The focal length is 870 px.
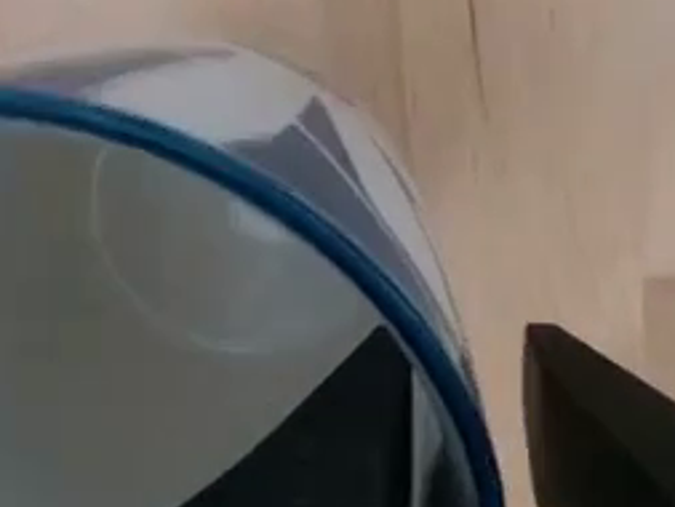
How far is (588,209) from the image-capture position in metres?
0.17

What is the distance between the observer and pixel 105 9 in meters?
0.17

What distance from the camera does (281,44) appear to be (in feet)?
0.55

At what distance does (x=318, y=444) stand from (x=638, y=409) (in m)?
0.03

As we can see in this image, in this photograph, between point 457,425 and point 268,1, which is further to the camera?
point 268,1

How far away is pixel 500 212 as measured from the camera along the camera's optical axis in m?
0.18

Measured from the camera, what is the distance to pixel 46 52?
0.17 metres

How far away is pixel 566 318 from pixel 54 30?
12.1 centimetres

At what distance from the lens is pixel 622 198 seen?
0.570 feet

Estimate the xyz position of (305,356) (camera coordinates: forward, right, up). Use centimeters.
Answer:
(18.4, -0.6, -2.1)

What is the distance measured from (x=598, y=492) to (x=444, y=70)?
106 mm

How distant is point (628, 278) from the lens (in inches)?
7.08

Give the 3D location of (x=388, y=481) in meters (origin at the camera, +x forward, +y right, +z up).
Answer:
(0.075, 0.005, -0.019)

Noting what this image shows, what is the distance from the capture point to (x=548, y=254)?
18.0 cm

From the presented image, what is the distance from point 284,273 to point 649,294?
7.8cm

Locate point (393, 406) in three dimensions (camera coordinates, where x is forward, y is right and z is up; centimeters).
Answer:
(8.2, 0.6, -1.4)

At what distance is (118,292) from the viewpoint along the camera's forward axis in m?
0.18

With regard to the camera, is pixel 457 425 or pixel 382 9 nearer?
pixel 457 425

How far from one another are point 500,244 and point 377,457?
114 mm
